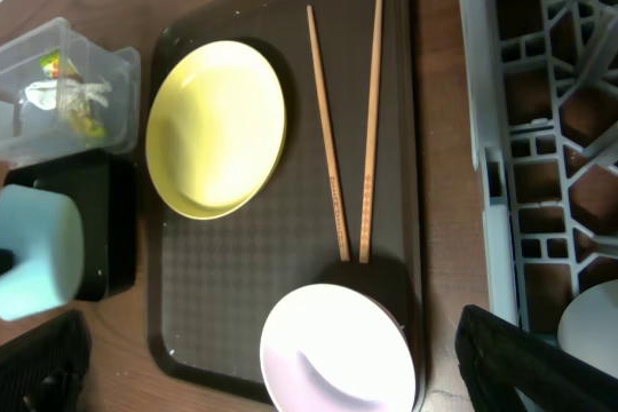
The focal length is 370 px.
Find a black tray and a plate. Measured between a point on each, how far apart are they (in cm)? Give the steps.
Black tray: at (229, 262), depth ≈ 38.2 cm
Plate: at (216, 121), depth ≈ 39.9 cm
Gap across the image ≈ 14.9 cm
Depth gap = 39.9 - 38.2 = 1.7 cm
Total distance = √(gap across the image² + depth gap²) = √(14.9² + 1.7²) = 15.0 cm
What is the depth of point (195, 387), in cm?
39.7
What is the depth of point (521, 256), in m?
0.241
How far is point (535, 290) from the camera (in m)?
0.241
